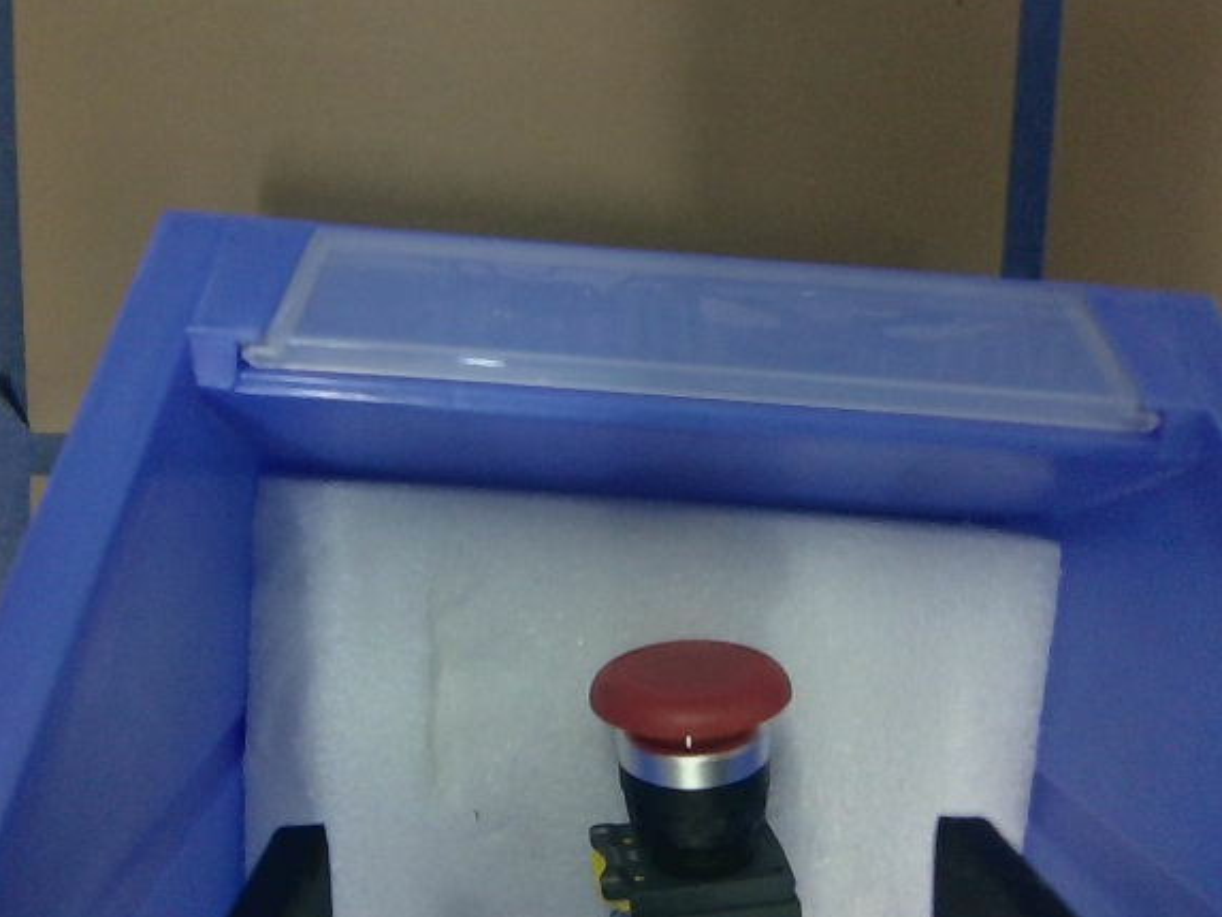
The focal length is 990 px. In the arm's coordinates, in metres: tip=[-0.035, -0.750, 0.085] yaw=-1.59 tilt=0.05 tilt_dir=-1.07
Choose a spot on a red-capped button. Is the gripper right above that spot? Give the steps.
Red-capped button: at (685, 696)
Going straight down, the gripper lands at: (596, 737)
Error right in the picture ≈ 0.015 m
Error up in the picture ≈ 0.018 m
Picture right, in the arm's axes = (cos(yaw), sin(yaw)) = (cos(-1.59), sin(-1.59)) = (-0.019, -1.000)
Picture up, in the arm's axes = (-sin(yaw), cos(yaw)) = (1.000, -0.019)
Move = error right × picture right + error up × picture up = 0.015 × (-0.019, -1.000) + 0.018 × (1.000, -0.019) = (0.018, -0.015) m
Target = tip + move = (-0.035, -0.750) + (0.018, -0.015) = (-0.017, -0.765) m
Length of the move = √(0.018² + (-0.015)²) = 0.023 m
Lined up (within 0.02 m)? 0.023 ≥ 0.02, so no
